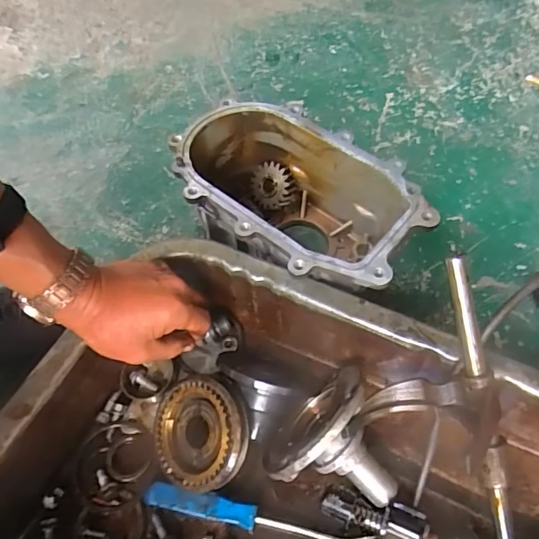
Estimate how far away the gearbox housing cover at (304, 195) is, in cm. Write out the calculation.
Opposite edges: (171, 137), (393, 279)
True span ≈ 28.8 cm
Span in pixels = √((393 - 171)² + (279 - 137)²) = 264 px
Focal length ≈ 480 px
Distance from the camera = focal length · true span / span in pixels = 480 · 28.8 / 264 = 52.4 cm
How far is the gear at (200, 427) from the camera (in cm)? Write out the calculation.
Opposite edges: (200, 375), (200, 492)
True span ≈ 10.2 cm
Span in pixels = 492 - 375 = 117 px
Distance from the camera = focal length · true span / span in pixels = 480 · 10.2 / 117 = 41.8 cm
